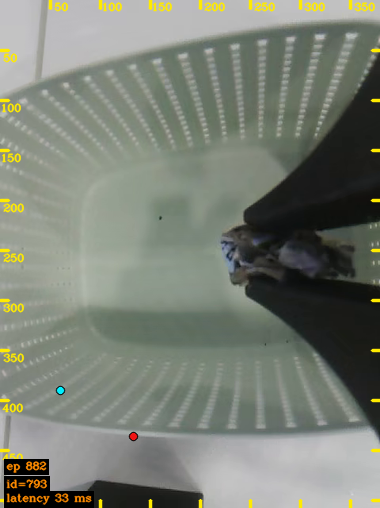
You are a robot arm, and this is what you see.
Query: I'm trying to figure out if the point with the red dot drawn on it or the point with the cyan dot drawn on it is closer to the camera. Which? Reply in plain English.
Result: Closer: the point with the cyan dot drawn on it
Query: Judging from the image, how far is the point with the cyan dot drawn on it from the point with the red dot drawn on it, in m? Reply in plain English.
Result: 0.081 m or so.
